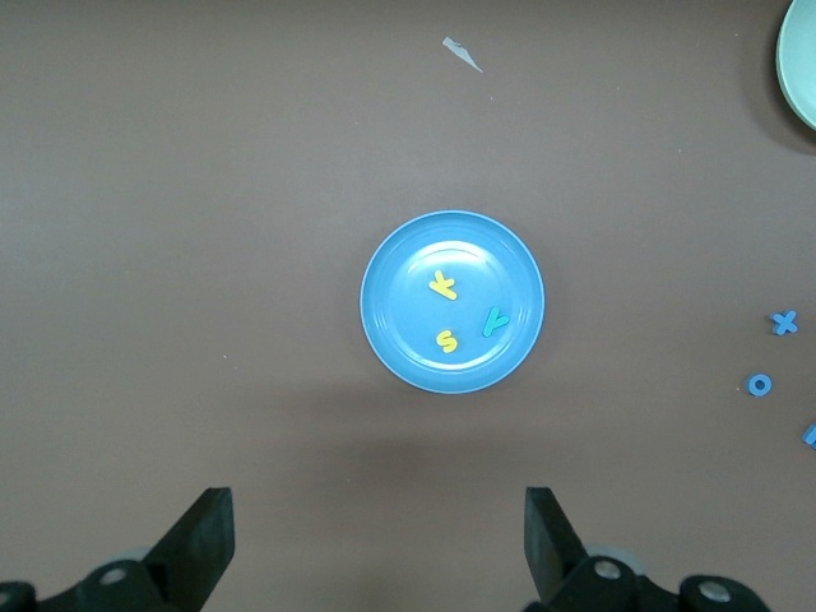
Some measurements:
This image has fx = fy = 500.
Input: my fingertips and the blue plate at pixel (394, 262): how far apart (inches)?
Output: 15.7 in.
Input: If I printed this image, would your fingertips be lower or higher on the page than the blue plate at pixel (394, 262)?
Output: Lower.
